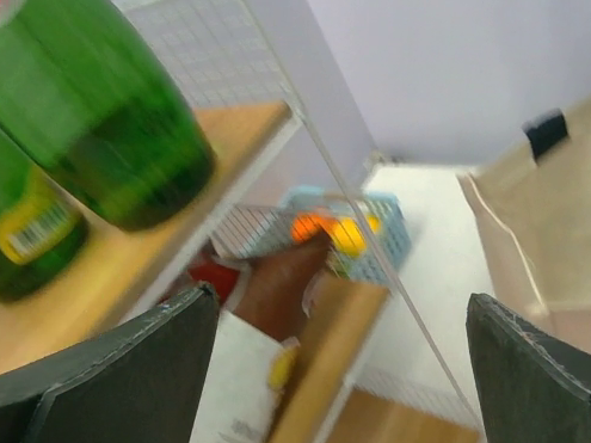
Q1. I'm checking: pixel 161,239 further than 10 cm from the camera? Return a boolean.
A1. true

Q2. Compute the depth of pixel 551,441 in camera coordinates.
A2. 7.9 cm

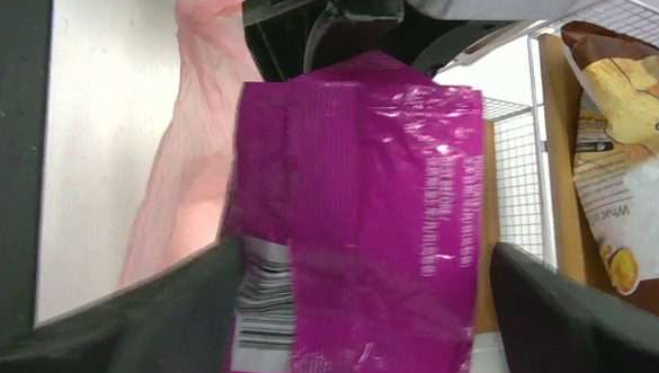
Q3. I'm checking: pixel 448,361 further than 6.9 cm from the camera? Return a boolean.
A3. true

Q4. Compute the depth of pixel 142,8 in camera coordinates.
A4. 49.8 cm

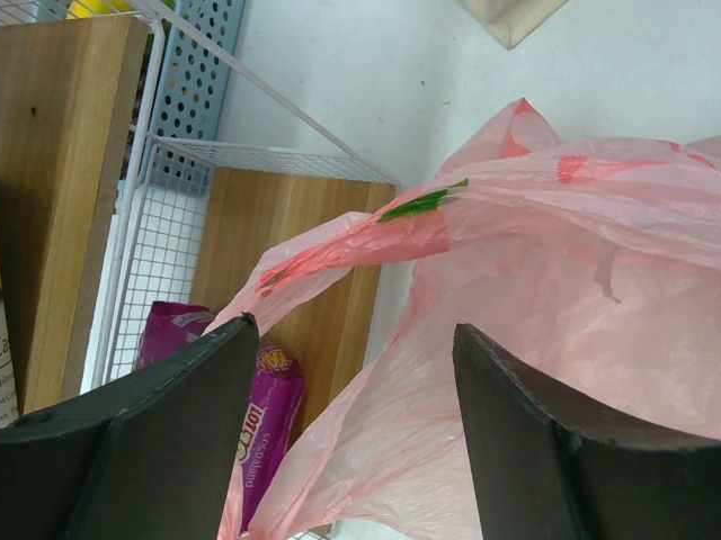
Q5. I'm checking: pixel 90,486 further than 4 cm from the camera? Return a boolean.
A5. true

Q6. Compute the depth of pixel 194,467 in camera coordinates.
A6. 10.1 cm

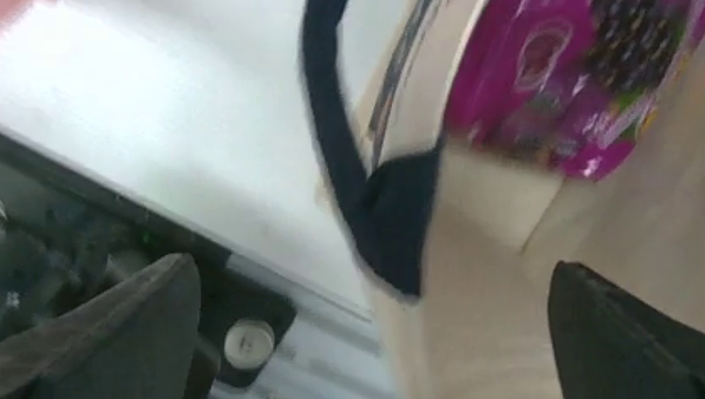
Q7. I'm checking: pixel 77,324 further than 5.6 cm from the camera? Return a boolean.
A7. true

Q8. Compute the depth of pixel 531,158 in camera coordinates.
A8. 36.8 cm

